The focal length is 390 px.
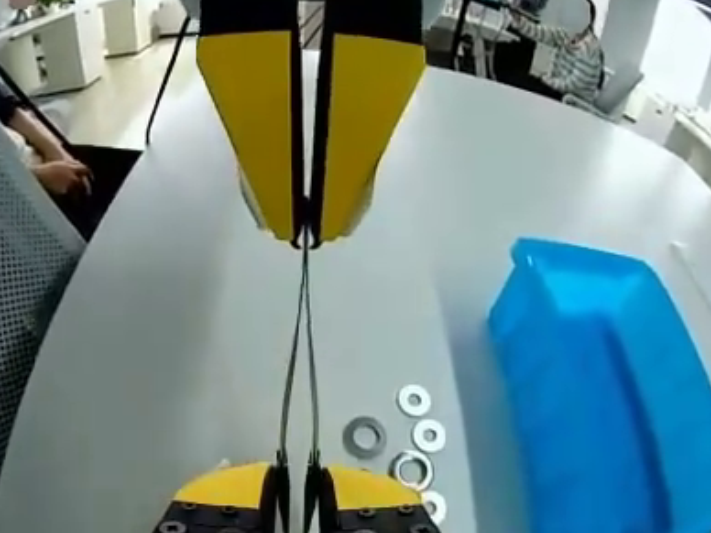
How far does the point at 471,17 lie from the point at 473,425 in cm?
213.0

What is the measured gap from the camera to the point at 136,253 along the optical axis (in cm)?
20.5

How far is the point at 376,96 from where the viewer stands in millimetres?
75

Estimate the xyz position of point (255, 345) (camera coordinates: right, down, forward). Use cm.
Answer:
(-4.7, 3.8, 17.7)

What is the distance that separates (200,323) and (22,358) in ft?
0.366

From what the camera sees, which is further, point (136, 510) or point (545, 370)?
point (545, 370)

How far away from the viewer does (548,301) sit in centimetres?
15.6

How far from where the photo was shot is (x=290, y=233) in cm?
8.0

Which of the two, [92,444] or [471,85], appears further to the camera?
[471,85]

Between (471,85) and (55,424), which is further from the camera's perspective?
(471,85)

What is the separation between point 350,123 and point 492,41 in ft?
7.665

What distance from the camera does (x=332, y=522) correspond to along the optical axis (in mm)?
74

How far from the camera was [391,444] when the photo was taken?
153 mm

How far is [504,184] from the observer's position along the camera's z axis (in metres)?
0.340

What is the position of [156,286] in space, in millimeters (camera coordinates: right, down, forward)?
(-108, 10, 191)

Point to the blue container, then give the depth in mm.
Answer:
(631, 304), 210 mm

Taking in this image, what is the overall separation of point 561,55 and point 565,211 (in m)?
1.936

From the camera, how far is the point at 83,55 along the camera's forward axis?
2149 mm
